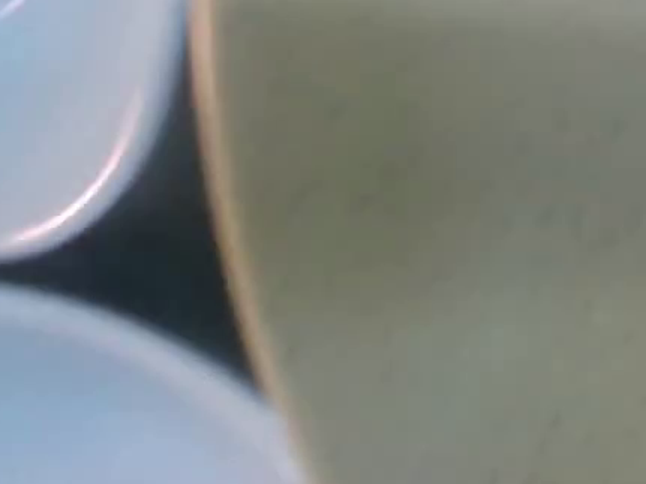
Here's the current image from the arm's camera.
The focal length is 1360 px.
Please report how much more distance separates the camera from the spot at pixel <32, 417> than from the spot at pixel <547, 306>.
=> I'd say 3.0 in.
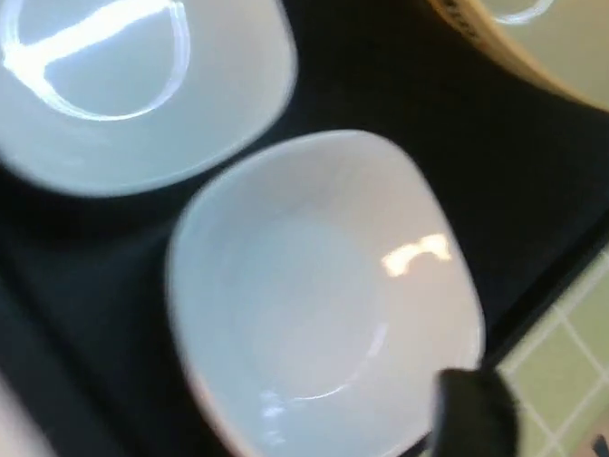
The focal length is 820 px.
Please report how much more distance separates the camera from the spot at pixel <575, 111> than from the spot at pixel <94, 306>.
=> I'd say 5.4 in.
